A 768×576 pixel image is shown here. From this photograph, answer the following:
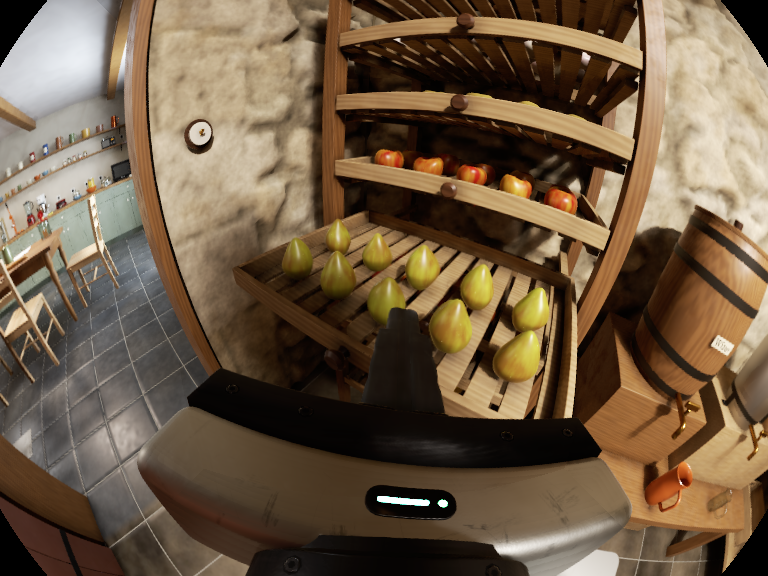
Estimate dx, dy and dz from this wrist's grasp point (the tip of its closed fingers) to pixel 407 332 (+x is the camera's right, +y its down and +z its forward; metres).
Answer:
(0.000, 0.000, -0.047)

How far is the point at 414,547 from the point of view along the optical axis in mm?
29

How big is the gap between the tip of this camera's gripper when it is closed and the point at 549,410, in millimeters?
257

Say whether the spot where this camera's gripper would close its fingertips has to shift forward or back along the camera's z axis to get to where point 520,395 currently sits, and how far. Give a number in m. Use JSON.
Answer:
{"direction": "forward", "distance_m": 0.099}

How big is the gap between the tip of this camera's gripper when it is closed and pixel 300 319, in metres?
0.213

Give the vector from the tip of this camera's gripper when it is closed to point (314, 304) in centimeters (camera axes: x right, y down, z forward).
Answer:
(-13.2, 0.1, 23.7)

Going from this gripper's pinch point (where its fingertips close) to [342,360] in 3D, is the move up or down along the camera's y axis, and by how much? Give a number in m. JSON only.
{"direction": "down", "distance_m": 0.061}

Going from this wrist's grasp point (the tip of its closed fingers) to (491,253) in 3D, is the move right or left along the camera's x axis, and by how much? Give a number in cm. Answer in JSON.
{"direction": "right", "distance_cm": 24.4}

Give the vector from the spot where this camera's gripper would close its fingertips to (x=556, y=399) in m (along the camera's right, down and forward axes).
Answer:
(0.222, 0.125, 0.083)

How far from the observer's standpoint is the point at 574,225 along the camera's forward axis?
0.356 m

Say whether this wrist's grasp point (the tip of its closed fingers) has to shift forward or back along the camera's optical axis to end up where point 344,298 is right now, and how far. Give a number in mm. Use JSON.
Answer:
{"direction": "forward", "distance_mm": 239}

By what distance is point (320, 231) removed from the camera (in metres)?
0.618

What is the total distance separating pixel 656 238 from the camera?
544 millimetres

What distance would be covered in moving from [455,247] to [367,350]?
42.7cm

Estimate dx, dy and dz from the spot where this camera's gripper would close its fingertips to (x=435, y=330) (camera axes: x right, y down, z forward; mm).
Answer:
(53, 28, 131)

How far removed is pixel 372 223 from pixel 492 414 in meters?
0.632

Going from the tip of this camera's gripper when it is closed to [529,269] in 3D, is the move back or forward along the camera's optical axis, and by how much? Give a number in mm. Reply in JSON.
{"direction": "forward", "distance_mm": 354}

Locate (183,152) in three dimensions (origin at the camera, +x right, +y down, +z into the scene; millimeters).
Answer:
(-504, -340, 476)

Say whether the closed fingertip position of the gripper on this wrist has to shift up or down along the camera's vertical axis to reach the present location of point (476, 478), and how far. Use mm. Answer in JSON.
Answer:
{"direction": "down", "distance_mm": 18}

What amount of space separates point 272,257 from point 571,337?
0.577 meters
